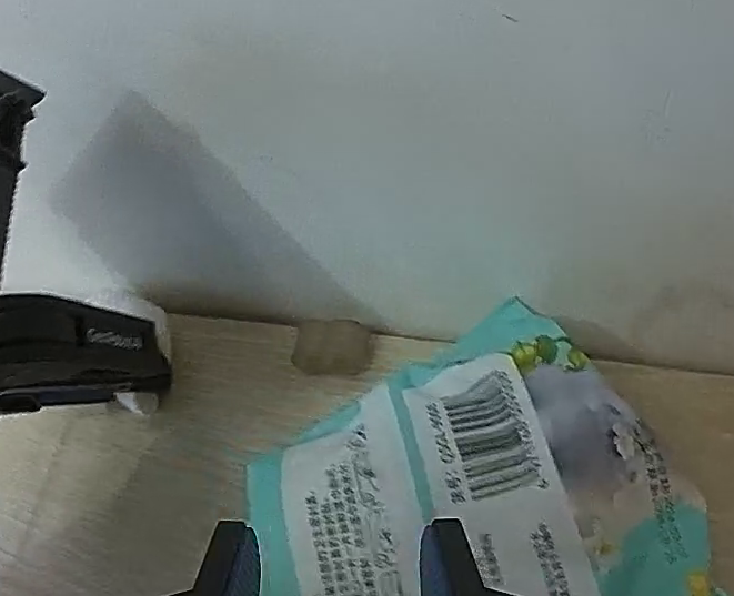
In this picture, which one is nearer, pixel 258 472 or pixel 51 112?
pixel 258 472

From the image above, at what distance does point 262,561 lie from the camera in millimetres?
197

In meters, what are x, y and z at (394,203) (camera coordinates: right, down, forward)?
(0.010, -0.034, 0.243)

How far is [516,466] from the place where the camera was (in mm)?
199

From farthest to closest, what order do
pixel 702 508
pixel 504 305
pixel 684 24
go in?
pixel 504 305 → pixel 702 508 → pixel 684 24

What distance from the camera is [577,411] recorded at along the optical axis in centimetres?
20.5

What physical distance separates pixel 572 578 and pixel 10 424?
0.289m

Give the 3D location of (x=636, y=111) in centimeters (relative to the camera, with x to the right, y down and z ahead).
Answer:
(7.9, -5.6, 18.4)

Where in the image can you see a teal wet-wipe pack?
(485,564)

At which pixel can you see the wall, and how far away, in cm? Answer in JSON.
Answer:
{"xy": [453, 8], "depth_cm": 17.9}

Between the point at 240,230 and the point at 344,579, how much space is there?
151 millimetres

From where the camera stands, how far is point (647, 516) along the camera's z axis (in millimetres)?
187

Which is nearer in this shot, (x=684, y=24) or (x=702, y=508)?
(x=684, y=24)

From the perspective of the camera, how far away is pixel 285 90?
21.9 centimetres

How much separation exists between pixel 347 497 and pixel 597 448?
0.261 feet

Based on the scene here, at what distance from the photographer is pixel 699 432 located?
0.230 metres

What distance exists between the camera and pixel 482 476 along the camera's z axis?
200mm

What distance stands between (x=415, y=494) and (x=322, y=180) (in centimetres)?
11.6

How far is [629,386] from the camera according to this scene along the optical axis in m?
0.250
